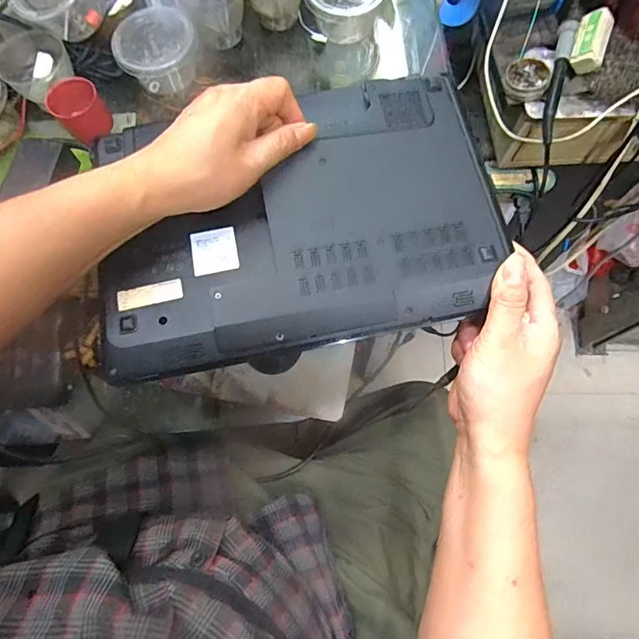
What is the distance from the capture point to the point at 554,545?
108.2 cm

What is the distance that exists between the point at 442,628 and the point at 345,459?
10.13 inches

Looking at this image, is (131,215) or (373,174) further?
(373,174)

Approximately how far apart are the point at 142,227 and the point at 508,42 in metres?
0.467

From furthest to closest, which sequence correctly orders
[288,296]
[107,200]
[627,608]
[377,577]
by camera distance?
[627,608] → [377,577] → [288,296] → [107,200]

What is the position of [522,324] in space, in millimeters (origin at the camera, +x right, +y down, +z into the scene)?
(152, 3, 340)

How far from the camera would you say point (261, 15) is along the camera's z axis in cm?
47.2

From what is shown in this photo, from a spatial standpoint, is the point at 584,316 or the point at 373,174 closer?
the point at 373,174

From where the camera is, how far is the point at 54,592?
31.4 centimetres

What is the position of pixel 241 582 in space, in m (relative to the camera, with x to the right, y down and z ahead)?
(-0.066, 0.221, 0.387)

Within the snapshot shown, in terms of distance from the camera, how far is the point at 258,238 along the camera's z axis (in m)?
0.359

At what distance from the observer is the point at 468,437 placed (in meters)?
0.344

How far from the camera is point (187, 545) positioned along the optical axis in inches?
15.41

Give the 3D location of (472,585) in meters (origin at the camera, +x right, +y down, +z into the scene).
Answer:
(0.109, 0.189, 0.326)

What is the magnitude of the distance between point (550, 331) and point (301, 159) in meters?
0.235

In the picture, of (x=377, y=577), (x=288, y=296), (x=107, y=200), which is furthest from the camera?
(x=377, y=577)

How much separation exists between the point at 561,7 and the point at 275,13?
30.9 cm

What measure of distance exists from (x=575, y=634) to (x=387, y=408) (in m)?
0.876

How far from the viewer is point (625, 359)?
3.938 ft

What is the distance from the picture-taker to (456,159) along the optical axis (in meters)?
0.378

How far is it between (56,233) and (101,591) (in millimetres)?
238

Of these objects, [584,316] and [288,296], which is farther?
[584,316]

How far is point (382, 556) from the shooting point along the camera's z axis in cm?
49.6
